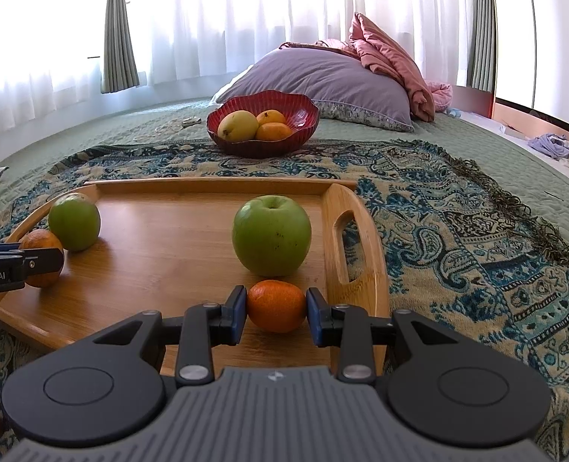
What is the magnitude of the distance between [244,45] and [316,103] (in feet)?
3.009

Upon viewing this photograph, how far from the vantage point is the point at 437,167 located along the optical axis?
419 mm

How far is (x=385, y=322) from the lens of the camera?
0.289ft

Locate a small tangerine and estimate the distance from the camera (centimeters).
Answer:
(276,305), 13.0 centimeters

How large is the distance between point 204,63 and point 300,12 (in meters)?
0.629

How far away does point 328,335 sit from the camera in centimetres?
9.5

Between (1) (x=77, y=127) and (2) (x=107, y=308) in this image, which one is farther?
(1) (x=77, y=127)

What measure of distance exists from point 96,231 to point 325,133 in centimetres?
53.2

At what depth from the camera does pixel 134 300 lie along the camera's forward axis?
0.182 m

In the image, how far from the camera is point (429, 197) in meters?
0.327

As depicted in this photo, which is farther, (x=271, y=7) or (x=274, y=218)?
(x=271, y=7)

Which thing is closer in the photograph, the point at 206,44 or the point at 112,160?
the point at 112,160

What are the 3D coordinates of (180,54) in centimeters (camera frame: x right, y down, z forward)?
(-61.8, -106.5, 136.0)

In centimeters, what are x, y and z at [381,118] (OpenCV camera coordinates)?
(27.2, -31.2, 70.6)

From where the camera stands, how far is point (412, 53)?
1.237m

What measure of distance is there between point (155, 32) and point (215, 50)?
1.425ft

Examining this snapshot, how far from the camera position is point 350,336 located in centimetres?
7.6

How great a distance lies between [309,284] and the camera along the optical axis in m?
0.200
